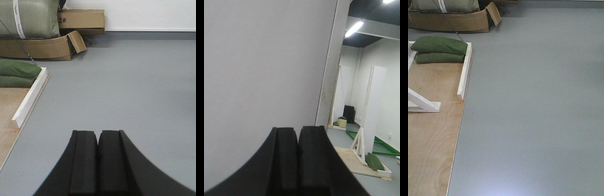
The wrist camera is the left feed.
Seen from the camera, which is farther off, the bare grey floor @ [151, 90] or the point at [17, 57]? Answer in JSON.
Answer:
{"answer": "point at [17, 57]"}
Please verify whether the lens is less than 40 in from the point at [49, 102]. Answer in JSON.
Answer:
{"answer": false}
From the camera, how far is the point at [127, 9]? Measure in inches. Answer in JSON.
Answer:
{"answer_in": 89.7}
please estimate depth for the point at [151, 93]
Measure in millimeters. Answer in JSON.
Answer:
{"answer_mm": 1629}
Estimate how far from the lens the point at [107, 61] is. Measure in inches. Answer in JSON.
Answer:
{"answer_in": 81.4}
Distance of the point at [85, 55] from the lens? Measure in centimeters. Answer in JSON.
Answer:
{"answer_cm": 218.7}
